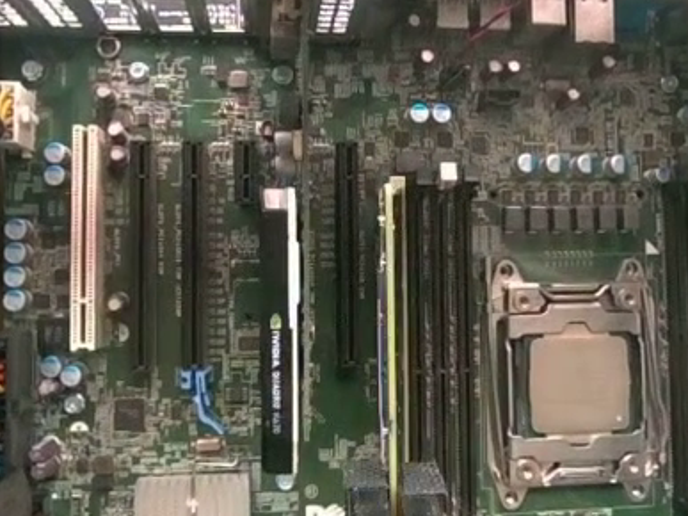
Input: Point to a processor.
Output: (580, 385)
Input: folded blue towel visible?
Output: No
Input: Where in the image do you see the black card, and how far from the camera (in centimeters)?
Output: (281, 321), 21.8 cm
